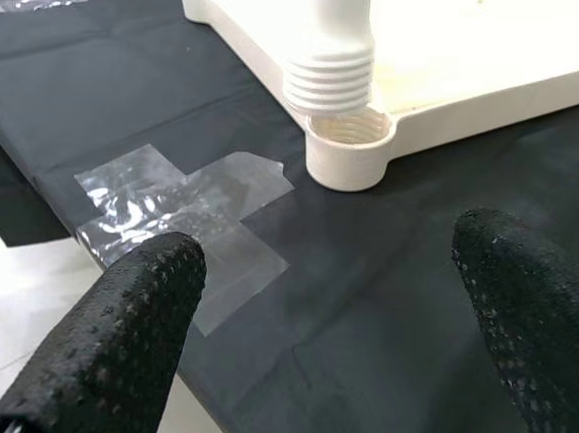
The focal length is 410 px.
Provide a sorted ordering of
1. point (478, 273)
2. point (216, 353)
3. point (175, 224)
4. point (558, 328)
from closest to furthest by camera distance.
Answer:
1. point (558, 328)
2. point (478, 273)
3. point (216, 353)
4. point (175, 224)

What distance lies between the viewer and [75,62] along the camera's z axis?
357 millimetres

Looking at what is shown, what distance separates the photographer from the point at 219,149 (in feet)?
0.876

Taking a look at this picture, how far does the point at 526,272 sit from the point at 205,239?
0.163 metres

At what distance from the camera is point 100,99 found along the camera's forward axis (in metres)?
0.313

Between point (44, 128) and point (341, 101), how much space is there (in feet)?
0.690

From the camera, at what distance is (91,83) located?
1.085 ft

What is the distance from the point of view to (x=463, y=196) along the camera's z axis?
0.235 meters

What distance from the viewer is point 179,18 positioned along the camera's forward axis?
432 mm

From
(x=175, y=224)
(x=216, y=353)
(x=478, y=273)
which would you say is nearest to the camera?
(x=478, y=273)

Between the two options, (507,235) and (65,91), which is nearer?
(507,235)

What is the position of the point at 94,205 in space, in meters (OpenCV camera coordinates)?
(-0.108, -0.006, 0.231)

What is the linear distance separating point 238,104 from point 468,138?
16.8 centimetres

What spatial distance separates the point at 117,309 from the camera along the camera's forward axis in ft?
0.216

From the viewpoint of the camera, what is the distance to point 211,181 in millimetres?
243

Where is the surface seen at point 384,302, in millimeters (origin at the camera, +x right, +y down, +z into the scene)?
(43, 38, 185)

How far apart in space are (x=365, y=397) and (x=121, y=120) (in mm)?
243

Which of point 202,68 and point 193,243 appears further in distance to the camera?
point 202,68

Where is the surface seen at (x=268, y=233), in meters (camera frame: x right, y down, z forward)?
(-0.011, 0.008, 0.215)

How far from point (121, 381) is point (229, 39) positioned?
0.363m

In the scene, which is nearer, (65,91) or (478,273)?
(478,273)

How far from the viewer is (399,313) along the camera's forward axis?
0.180 meters

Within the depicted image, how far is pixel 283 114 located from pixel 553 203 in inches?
7.27
